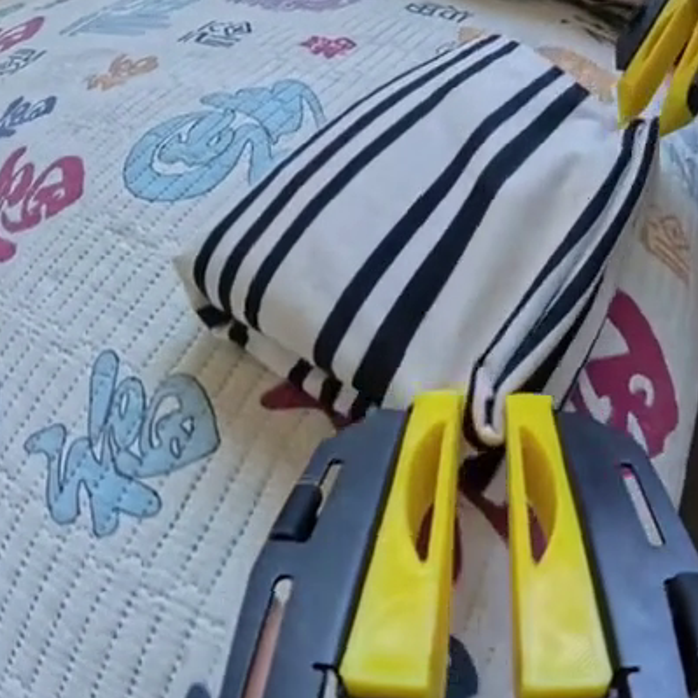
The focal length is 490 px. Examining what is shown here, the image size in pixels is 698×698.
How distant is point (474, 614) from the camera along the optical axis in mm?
164

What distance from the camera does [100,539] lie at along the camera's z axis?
0.187 m

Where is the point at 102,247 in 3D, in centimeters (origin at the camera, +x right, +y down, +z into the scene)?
(-14.3, -5.8, 26.8)

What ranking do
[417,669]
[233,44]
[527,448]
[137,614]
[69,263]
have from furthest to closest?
[233,44] → [69,263] → [137,614] → [527,448] → [417,669]

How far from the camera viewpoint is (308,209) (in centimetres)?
19.2

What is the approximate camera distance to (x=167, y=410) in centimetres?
21.8

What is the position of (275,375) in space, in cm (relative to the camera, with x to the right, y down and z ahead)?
(-3.4, 1.2, 22.8)

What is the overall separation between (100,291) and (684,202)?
36.8cm

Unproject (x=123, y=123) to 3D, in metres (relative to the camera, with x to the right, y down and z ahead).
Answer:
(-0.173, -0.163, 0.333)

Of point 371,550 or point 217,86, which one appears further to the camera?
point 217,86

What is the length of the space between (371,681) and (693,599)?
51 mm

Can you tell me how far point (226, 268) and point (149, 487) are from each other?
0.312 ft

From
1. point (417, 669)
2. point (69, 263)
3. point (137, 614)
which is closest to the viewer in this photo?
point (417, 669)

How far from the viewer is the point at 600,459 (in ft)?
0.285

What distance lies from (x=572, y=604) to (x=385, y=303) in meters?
0.124

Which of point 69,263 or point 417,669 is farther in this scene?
point 69,263

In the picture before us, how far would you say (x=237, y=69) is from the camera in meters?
0.373

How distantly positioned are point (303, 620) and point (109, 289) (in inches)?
9.09

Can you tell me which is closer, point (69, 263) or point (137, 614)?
point (137, 614)

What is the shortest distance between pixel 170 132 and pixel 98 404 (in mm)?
201

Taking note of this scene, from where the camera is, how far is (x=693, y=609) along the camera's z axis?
2.17 inches

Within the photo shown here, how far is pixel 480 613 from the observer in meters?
0.164

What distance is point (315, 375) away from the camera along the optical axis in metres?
0.207
